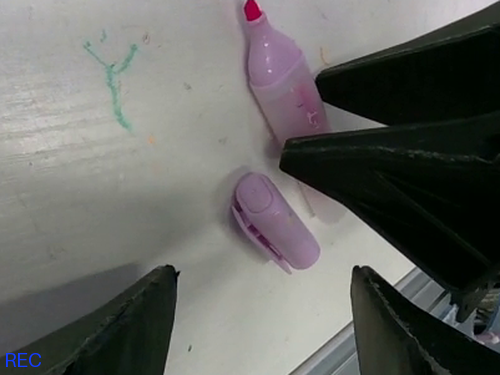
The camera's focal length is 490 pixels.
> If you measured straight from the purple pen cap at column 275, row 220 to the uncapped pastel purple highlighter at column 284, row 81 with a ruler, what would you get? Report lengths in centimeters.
4.9cm
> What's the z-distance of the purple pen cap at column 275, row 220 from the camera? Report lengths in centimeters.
16.9cm
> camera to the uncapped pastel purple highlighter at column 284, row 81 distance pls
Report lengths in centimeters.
16.9cm
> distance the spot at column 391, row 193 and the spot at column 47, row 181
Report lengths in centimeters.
10.3cm
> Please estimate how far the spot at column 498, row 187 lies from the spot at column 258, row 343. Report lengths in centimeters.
12.2cm
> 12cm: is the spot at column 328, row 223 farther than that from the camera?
yep
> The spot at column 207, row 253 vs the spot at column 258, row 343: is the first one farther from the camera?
nope
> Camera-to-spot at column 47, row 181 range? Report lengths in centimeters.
13.1cm
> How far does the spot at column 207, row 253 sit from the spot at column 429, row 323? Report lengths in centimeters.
9.6cm
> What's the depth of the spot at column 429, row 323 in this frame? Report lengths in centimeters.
9.8cm
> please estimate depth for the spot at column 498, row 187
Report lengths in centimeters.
13.4cm
